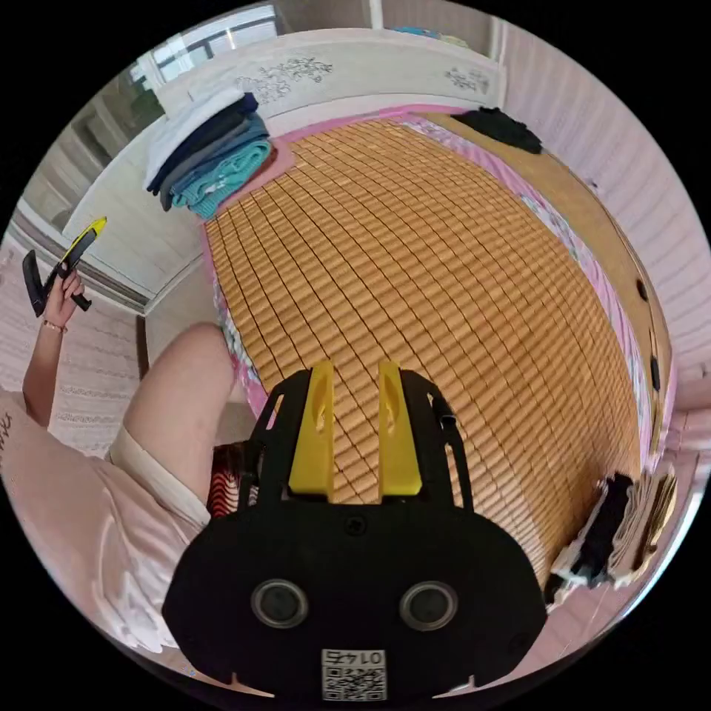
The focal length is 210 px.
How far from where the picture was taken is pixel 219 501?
29.5 centimetres
